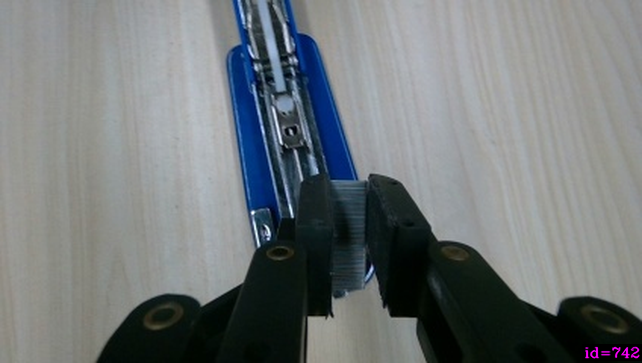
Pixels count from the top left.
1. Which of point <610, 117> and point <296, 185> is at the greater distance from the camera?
Point <610, 117> sits farther back.
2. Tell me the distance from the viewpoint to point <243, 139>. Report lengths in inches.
Estimated at 6.4 inches.
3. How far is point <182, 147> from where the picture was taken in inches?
I'd say 6.7 inches.
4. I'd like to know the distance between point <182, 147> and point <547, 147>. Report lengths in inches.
Around 7.9 inches, point to point.
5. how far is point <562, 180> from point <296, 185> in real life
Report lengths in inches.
About 5.9 inches.
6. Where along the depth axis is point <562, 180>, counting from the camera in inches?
Roughly 7.2 inches.
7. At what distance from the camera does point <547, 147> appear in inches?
Close to 7.2 inches.
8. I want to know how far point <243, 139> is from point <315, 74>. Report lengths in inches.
That's roughly 2.0 inches.
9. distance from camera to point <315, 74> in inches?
It's about 6.7 inches away.
